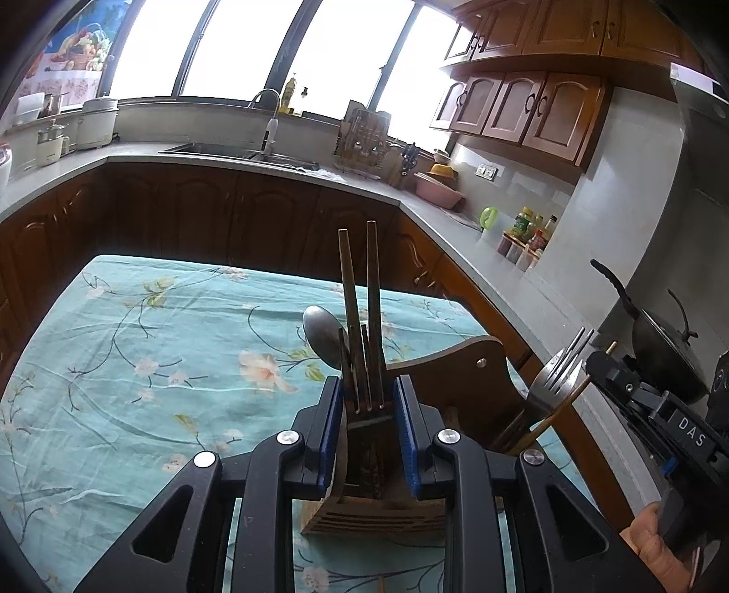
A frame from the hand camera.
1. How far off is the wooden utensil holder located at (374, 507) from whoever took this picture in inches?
4.7 in.
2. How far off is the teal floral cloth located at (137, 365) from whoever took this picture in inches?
8.4 in.
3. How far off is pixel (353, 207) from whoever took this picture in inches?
47.2 in.
